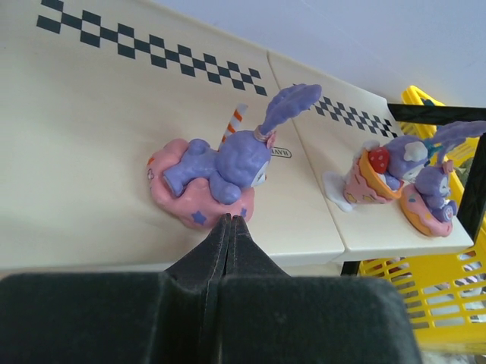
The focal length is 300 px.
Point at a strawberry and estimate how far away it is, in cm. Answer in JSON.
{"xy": [378, 157], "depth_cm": 20.9}
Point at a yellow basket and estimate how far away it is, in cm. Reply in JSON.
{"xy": [448, 316], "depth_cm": 39.7}
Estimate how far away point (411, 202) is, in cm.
29.0
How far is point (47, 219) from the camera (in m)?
0.127
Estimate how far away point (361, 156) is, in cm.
22.5
